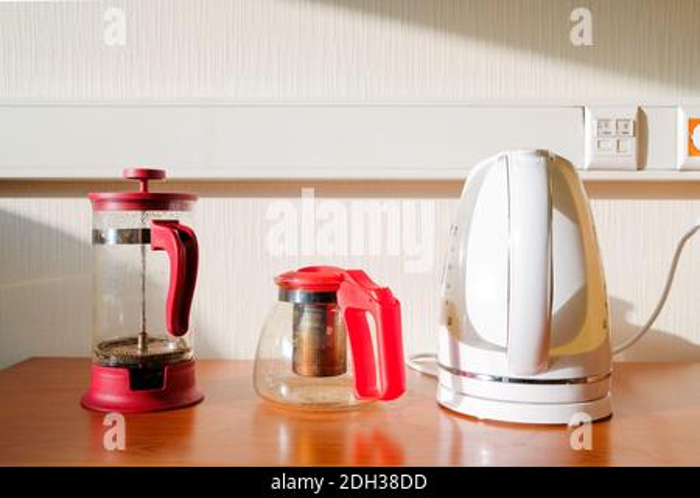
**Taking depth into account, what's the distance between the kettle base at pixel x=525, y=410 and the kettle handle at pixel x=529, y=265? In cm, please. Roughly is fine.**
14 centimetres

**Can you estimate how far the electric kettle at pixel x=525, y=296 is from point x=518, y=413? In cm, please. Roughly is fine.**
12 centimetres

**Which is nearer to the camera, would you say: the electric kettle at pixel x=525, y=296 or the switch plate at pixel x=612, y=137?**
the electric kettle

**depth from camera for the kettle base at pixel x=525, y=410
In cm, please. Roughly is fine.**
91 centimetres

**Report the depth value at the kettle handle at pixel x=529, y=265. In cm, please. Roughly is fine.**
87 centimetres

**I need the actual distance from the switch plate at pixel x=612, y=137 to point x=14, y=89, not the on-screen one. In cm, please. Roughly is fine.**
74 centimetres

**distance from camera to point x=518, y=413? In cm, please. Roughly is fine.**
91 centimetres

